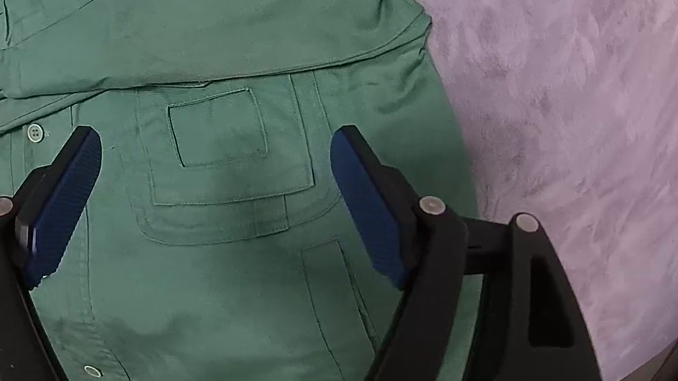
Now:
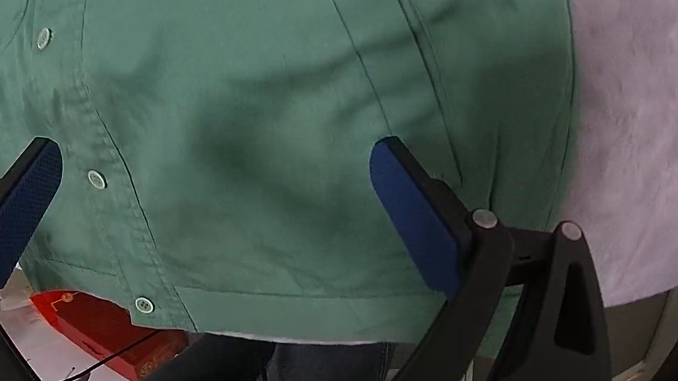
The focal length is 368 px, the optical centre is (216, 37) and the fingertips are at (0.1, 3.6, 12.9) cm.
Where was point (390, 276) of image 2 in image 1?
out of view
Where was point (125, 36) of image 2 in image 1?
[137, 307]
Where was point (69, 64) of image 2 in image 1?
[77, 304]
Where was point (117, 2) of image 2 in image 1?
[126, 273]
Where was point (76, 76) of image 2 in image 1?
[85, 315]
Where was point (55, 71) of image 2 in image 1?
[62, 303]
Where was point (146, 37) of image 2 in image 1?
[160, 316]
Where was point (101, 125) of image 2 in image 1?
[107, 349]
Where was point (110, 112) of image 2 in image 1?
[119, 347]
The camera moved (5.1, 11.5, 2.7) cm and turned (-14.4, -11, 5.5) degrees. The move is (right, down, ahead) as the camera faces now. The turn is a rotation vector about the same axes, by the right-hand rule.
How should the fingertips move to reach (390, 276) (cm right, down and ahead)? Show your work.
Match in image 1: out of view, so can't triangulate
Depth by eye ≈ 12.6 cm
Right of the camera ≈ 7.9 cm
Down from the camera ≈ 10.8 cm
From the fingertips = (right, down, depth) − fingertips = (7.9, 10.8, 12.6) − (0.1, 3.6, 12.9) = (7.8, 7.2, -0.3) cm
Would closing now pinch that exact spot? no
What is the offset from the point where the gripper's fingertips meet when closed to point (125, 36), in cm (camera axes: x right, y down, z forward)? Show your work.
Match in image 1: (137, 307)
Lens distortion: too large to triangulate
Depth by eye ≈ 18.6 cm
Right of the camera = (x − centre x) × depth ÷ focal length = (125 − 216) × 18.6 ÷ 368 = -4.6 cm
Down from the camera = (y − centre y) × depth ÷ focal length = (36 − 37) × 18.6 ÷ 368 = -0.1 cm
From the fingertips = (right, down, depth) − fingertips = (-4.6, -0.1, 18.6) − (0.1, 3.6, 12.9) = (-4.7, -3.7, 5.7) cm
Would closing now pinch that exact spot? no
